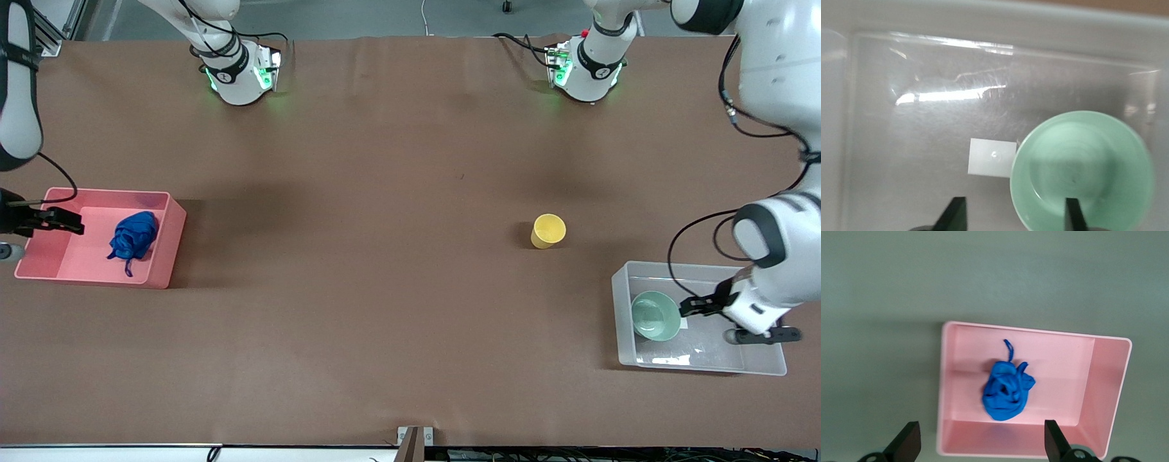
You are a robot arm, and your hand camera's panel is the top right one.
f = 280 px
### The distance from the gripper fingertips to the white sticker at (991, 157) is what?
About 4.7 inches

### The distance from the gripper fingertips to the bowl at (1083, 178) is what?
About 5.2 inches

